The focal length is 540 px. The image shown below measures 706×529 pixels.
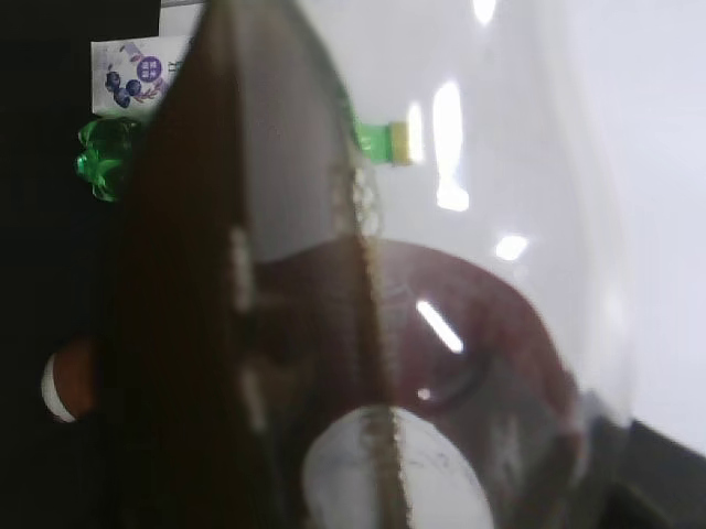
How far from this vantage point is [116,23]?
446mm

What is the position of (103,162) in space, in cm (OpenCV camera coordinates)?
(-17.8, -5.8, 38.5)

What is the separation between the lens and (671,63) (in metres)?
0.40

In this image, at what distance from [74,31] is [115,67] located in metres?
0.04

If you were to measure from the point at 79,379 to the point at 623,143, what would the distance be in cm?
41.5

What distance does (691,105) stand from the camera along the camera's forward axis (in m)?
0.39

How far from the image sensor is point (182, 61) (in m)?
0.41

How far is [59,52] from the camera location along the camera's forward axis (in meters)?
0.38

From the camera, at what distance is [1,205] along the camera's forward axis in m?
0.33

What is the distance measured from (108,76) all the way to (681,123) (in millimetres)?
424

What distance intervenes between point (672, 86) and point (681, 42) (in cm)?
3.3

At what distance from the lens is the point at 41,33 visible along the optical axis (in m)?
0.36

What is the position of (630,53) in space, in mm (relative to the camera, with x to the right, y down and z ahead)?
(206, -144, 410)

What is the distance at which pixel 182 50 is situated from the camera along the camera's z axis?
1.334 feet

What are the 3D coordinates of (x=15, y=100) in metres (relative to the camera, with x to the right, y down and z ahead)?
(-0.207, -0.088, 0.332)

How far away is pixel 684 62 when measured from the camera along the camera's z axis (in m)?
0.40

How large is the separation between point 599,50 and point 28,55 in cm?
40.3
